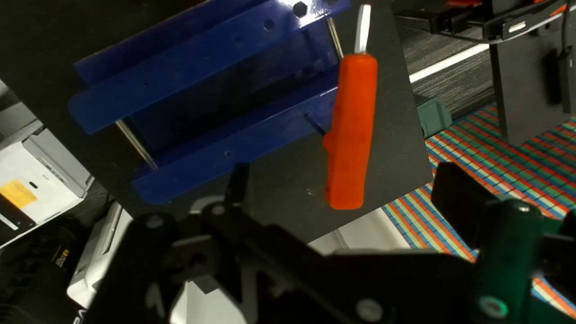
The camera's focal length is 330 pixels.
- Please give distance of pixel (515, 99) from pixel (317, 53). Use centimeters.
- Approx. 41.8 centimeters
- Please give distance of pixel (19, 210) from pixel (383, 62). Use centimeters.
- Approx. 96.2 centimeters
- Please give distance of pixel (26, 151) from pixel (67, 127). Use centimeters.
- Approx. 66.4 centimeters
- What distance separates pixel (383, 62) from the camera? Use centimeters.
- Approx. 32.8 centimeters
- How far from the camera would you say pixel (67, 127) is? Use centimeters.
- Approx. 28.5 centimeters
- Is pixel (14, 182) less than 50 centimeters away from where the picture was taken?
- Nope
